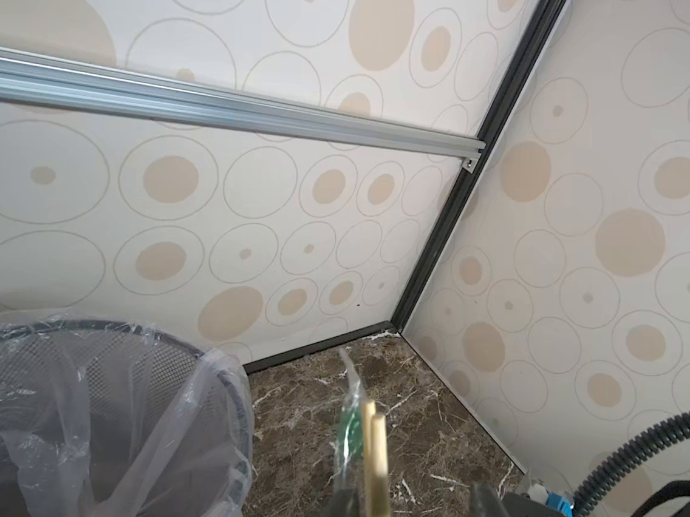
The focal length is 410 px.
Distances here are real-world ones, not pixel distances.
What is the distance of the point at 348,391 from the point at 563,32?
0.710 m

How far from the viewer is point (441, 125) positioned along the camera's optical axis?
71.2 centimetres

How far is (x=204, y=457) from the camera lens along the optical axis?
36.6 cm

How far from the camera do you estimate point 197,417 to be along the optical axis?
382mm

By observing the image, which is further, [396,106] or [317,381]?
[317,381]

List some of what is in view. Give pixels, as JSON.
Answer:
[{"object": "lined mesh bin", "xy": [214, 366]}]

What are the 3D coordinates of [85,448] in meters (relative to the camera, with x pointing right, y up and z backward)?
(-0.236, -0.167, -0.416)

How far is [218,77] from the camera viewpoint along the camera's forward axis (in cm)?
47.5

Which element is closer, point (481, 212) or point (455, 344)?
point (481, 212)

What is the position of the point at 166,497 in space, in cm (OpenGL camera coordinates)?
(-16.4, -21.1, -40.6)

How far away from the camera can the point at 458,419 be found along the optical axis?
2.579 ft

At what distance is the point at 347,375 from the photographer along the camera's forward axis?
2.605 ft

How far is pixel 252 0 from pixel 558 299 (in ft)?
2.101

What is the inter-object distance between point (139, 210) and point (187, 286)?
135 mm

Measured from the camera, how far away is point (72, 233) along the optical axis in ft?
1.621

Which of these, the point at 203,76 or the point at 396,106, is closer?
the point at 203,76

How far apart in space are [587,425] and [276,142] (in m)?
0.699

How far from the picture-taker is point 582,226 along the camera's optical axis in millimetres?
666
